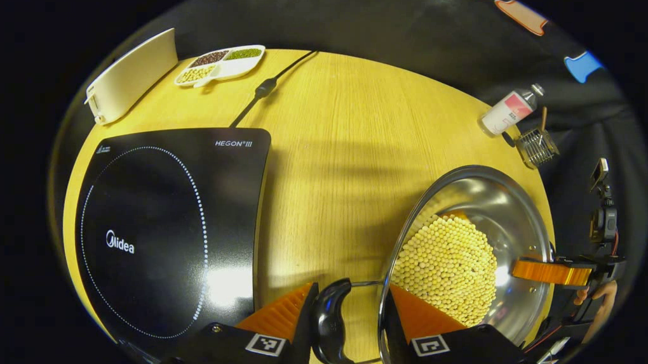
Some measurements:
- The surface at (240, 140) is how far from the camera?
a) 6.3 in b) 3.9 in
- a
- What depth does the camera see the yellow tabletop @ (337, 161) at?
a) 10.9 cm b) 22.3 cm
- b
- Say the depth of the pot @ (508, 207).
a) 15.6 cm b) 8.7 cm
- a
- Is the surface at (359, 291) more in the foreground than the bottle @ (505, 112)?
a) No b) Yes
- b
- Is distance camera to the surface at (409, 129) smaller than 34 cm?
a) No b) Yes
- b
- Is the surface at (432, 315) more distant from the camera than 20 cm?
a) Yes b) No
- b
